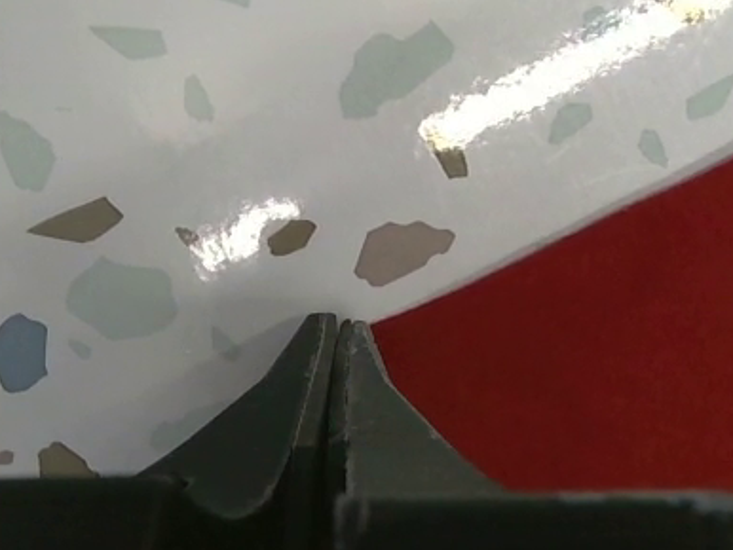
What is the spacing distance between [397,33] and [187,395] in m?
0.09

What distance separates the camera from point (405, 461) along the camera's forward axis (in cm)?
8.1

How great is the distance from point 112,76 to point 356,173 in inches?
2.07

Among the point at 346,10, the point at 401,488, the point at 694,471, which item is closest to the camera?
the point at 401,488

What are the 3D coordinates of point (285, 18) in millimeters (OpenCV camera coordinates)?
(-16, -52, 146)

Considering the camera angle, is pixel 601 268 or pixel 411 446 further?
pixel 601 268

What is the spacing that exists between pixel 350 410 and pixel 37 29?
10.4cm

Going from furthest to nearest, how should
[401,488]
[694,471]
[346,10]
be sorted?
[694,471], [346,10], [401,488]

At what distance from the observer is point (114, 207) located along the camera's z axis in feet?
0.49

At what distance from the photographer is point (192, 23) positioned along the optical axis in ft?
0.48

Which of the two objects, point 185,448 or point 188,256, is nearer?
point 185,448

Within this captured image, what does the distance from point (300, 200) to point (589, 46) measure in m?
0.07

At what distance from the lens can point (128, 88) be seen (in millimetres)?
147

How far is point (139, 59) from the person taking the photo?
0.480 ft

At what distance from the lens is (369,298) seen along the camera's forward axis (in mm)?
154

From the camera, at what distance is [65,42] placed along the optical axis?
0.477 ft

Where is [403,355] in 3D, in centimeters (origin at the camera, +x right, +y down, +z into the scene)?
(0.8, 1.7, 15.8)

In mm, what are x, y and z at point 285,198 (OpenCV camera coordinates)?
(-16, -16, 151)

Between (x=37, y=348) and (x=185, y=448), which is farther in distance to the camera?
(x=37, y=348)

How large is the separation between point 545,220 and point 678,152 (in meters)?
0.03

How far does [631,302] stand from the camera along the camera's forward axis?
0.16 m

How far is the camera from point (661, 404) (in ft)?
0.55

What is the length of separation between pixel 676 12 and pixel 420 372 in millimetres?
93
